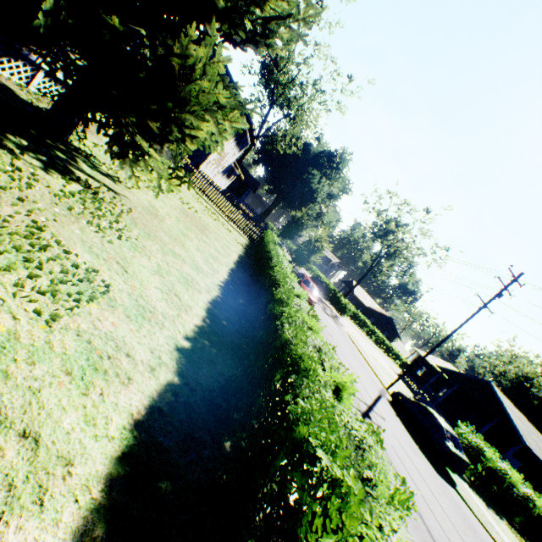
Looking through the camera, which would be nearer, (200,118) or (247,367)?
(247,367)

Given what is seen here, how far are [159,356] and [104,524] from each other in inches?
85.4

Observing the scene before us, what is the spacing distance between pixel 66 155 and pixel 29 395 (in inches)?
295

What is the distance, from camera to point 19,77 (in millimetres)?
8930

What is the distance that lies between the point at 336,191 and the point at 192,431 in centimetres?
7192

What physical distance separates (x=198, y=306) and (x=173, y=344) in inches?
75.5

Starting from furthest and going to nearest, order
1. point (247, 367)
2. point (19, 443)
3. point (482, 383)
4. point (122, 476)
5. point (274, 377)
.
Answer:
point (482, 383) → point (247, 367) → point (274, 377) → point (122, 476) → point (19, 443)

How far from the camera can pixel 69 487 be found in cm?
224

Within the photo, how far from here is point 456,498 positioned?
37.6 feet

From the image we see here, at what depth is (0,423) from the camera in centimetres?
221

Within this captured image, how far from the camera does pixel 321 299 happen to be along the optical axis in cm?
3728

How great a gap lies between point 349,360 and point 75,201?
53.2ft

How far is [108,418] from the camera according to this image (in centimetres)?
291

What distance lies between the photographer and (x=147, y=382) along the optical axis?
3.68 m

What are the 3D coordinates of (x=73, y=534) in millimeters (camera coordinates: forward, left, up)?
(2045, 1492, -1991)

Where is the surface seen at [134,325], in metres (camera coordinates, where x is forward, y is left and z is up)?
(4.33, 2.19, -0.87)

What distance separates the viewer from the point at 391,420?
13.3 meters

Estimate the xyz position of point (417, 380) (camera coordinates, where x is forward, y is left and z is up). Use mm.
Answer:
(38938, -21111, -15758)

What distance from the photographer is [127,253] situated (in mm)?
5938

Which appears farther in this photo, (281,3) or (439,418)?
(439,418)

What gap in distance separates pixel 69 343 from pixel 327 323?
2125 centimetres

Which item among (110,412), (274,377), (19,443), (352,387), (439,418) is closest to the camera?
(19,443)

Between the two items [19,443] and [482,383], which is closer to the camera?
[19,443]
